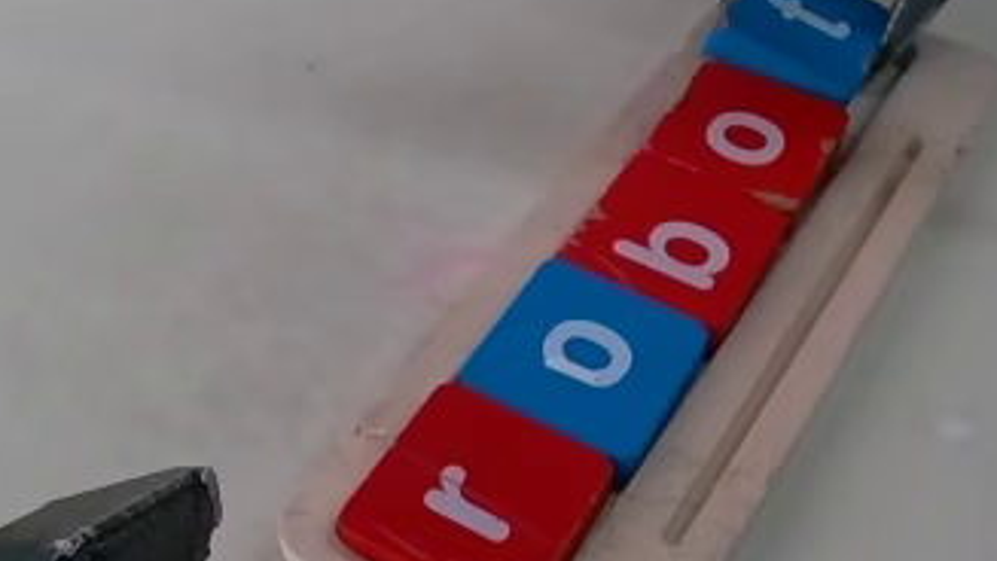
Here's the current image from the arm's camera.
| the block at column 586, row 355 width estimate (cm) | 3.2 |
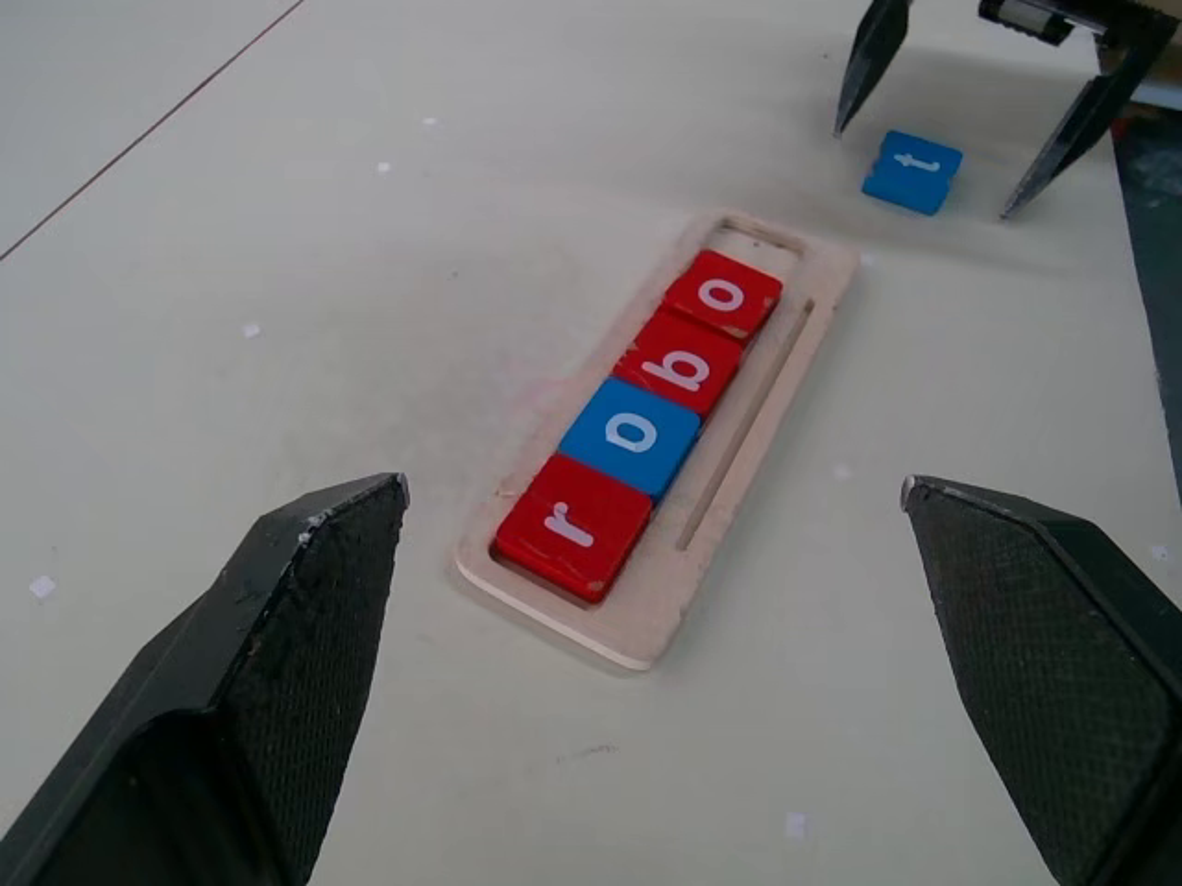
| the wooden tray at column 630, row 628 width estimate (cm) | 6.1 |
